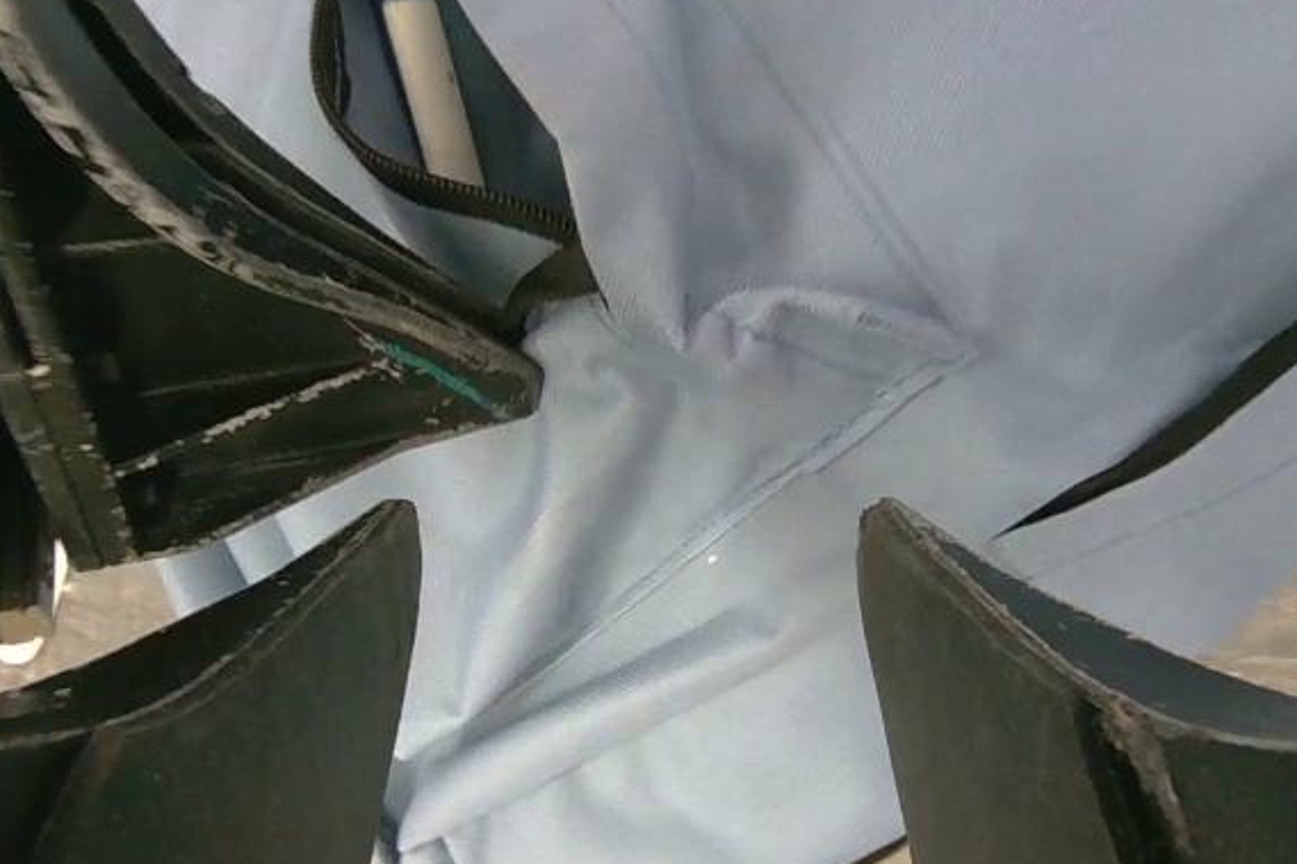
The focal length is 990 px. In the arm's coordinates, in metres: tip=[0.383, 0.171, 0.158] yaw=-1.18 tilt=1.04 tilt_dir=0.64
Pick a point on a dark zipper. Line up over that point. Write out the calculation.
Dark zipper: pixel (470, 199)
Going straight down, the gripper lands at: (735, 514)
Offset right in the image ≈ -0.044 m
Offset up in the image ≈ 0.060 m
Image right, in the arm's axes = (cos(yaw), sin(yaw)) = (cos(-1.18), sin(-1.18)) = (0.381, -0.925)
Image up, in the arm's axes = (-sin(yaw), cos(yaw)) = (0.925, 0.381)
Move = offset right × image right + offset up × image up = -0.044 × (0.381, -0.925) + 0.060 × (0.925, 0.381) = (0.039, 0.064) m
Target = tip + move = (0.383, 0.171) + (0.039, 0.064) = (0.422, 0.235) m
Distance to move = √(0.039² + 0.064²) = 0.075 m
Lined up already (within 0.02 m)? 0.075 ≥ 0.02, so no
